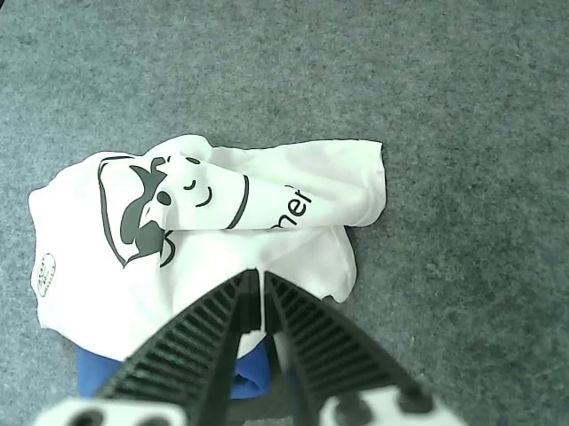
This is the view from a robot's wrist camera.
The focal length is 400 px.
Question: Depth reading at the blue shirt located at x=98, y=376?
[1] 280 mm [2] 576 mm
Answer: 1

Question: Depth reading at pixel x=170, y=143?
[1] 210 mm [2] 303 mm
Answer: 2

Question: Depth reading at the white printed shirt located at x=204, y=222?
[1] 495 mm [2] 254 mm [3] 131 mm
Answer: 2

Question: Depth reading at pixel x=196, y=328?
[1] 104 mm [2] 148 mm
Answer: 1

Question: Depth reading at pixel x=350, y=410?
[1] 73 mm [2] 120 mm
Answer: 1

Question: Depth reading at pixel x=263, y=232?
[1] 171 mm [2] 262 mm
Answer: 2

